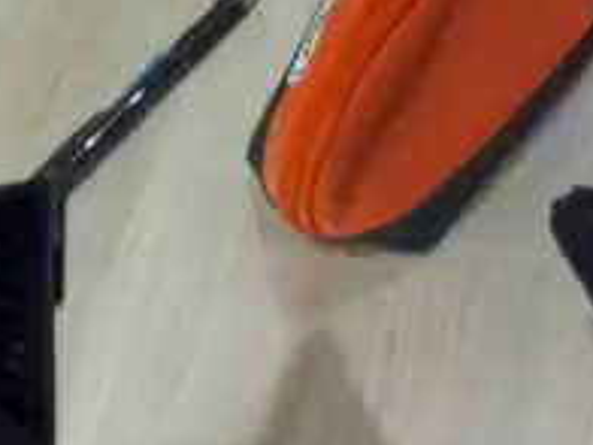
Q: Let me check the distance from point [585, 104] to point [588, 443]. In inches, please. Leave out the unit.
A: 4.6
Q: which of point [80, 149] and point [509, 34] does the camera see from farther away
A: point [80, 149]
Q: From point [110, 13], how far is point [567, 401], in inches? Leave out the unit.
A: 9.5
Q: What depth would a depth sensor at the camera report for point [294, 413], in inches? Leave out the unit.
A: 16.2
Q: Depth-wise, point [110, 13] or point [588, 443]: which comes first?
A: point [588, 443]
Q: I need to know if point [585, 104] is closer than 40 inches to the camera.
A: Yes
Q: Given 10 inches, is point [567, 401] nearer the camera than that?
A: No
